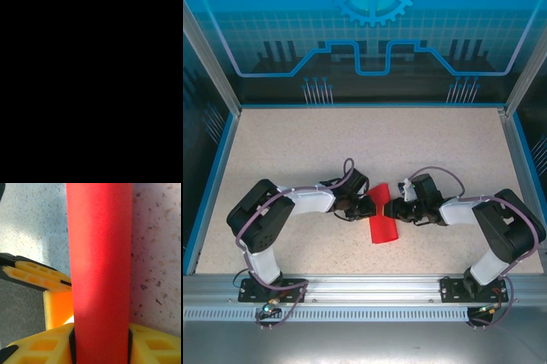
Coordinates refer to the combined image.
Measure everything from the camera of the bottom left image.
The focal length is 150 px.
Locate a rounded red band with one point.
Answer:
(99, 251)

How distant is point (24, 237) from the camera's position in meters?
0.258

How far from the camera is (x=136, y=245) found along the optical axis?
89 mm

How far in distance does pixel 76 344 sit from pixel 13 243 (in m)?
0.307

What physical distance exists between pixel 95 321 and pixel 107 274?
2.2cm

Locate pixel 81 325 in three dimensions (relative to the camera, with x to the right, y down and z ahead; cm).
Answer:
(-0.4, 2.5, 7.1)

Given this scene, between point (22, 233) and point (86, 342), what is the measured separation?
25.0 centimetres

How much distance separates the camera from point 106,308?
6.5cm

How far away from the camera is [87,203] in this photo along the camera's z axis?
0.193 ft

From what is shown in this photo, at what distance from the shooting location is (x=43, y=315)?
0.323ft

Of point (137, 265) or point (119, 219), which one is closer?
point (119, 219)

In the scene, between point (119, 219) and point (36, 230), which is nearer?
point (119, 219)

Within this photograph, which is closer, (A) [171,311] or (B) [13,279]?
(A) [171,311]

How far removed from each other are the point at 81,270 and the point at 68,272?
0.296 ft

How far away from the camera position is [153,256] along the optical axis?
0.266ft

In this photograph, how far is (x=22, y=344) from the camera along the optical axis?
6.5 cm

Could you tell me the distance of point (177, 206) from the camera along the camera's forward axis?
6.9cm

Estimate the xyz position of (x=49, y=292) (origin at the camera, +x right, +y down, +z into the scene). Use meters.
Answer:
(-0.026, 0.012, 0.096)
